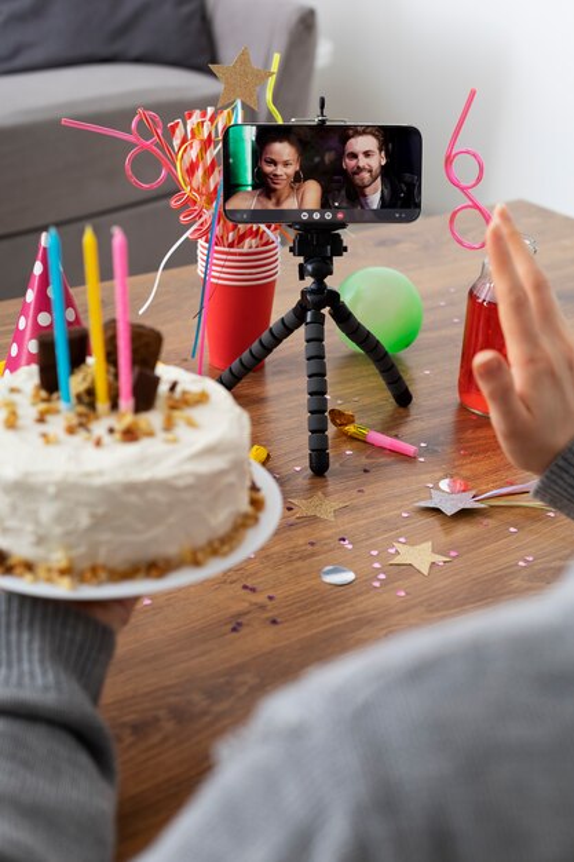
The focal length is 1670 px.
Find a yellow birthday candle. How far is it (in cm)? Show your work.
Position in the image: (95, 320)
Opposite edges: (88, 225), (103, 415)
Apparent size = sqrt((103 - 88)**2 + (415 - 225)**2) = 191 px
Real size ~ 10.7 cm
Distance = focal length * real size / apparent size = 1670 * 10.7 / 191 = 93.6 cm
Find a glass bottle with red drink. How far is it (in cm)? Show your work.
Position in the image: (481, 335)
Opposite edges: (468, 408), (525, 237)
Apparent size = sqrt((525 - 468)**2 + (408 - 237)**2) = 180 px
Real size ~ 13.9 cm
Distance = focal length * real size / apparent size = 1670 * 13.9 / 180 = 129.0 cm
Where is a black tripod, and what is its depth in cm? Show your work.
Position in the image: (314, 324)
Opposite edges: (309, 225), (325, 472)
Apparent size = sqrt((325 - 309)**2 + (472 - 225)**2) = 248 px
Real size ~ 19.4 cm
Distance = focal length * real size / apparent size = 1670 * 19.4 / 248 = 130.6 cm
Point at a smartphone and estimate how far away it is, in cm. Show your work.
Position in the image: (321, 172)
Opposite edges: (223, 172), (421, 172)
Apparent size = 421 - 223 = 198 px
Real size ~ 15.0 cm
Distance = focal length * real size / apparent size = 1670 * 15.0 / 198 = 126.5 cm
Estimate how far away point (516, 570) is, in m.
1.12
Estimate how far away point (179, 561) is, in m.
0.93
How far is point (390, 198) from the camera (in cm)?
127.3
